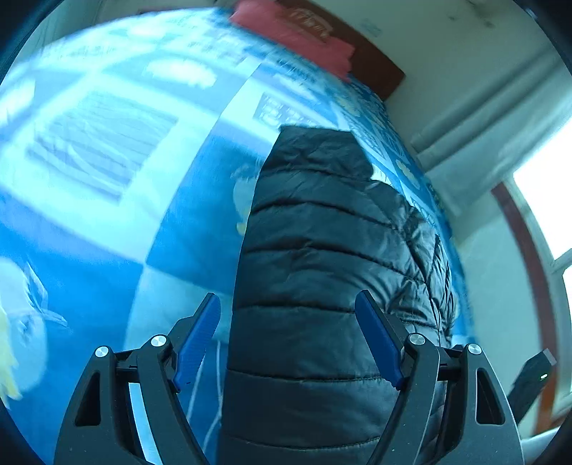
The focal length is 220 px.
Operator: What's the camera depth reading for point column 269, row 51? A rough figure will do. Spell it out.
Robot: Sixty-two centimetres
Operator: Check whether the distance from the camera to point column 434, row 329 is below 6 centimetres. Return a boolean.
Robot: False
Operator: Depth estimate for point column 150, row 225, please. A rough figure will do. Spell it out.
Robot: Sixteen centimetres
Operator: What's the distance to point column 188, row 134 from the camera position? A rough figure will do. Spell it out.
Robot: Twenty-two centimetres
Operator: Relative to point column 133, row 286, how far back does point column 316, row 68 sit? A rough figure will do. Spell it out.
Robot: Seventy-two centimetres
